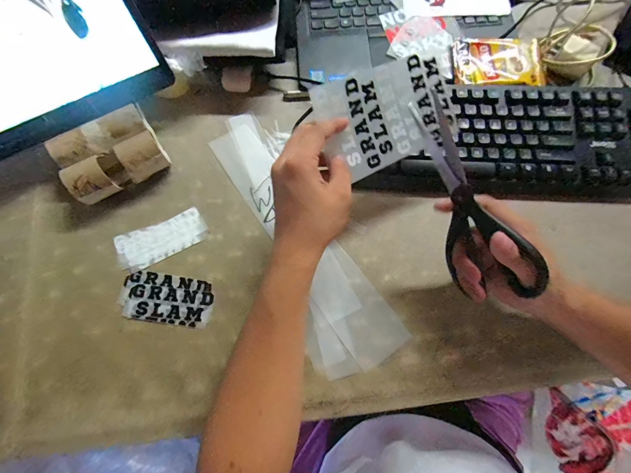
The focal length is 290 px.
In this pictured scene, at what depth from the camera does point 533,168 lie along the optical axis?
0.342 meters

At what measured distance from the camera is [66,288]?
320 mm

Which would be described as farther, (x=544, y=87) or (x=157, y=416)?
(x=544, y=87)

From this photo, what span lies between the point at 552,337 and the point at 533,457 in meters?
0.946

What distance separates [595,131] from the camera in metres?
0.351

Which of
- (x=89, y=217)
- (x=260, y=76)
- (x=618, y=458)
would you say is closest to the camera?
(x=89, y=217)

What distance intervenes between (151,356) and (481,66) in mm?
532

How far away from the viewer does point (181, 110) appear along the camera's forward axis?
375mm

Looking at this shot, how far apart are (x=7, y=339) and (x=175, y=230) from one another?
0.205 metres

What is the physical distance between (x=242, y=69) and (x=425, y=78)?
0.232m

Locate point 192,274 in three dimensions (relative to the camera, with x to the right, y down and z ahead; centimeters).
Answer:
(-13.9, 4.3, 32.7)

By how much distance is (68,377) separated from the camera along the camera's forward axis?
303mm

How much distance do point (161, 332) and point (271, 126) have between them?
0.282 metres

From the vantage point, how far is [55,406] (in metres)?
0.298

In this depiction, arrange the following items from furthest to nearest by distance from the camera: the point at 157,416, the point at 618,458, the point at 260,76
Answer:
1. the point at 618,458
2. the point at 260,76
3. the point at 157,416

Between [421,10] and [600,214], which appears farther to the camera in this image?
[421,10]

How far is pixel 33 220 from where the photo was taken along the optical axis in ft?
1.107

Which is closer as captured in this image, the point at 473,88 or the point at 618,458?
the point at 473,88

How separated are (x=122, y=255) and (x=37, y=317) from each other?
0.349ft

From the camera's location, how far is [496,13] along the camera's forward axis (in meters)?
0.408

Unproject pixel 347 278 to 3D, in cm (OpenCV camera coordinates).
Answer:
(3.7, 5.0, 33.6)

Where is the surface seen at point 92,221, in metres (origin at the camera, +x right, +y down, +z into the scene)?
(-0.264, -0.018, 0.341)

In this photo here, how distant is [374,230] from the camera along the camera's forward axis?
352 mm
